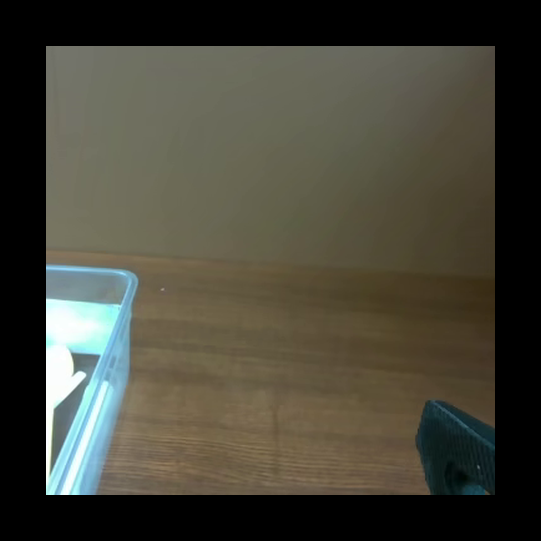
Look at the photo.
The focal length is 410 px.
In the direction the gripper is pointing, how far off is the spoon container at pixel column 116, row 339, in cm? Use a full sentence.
Projected onto the approach axis, the distance from the fingertips to the spoon container at pixel column 116, row 339 comes to 15.7 cm.

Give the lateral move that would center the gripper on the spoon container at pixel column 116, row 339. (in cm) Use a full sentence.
In the left-right direction, the spoon container at pixel column 116, row 339 is displaced from the claw by 7.2 cm left.

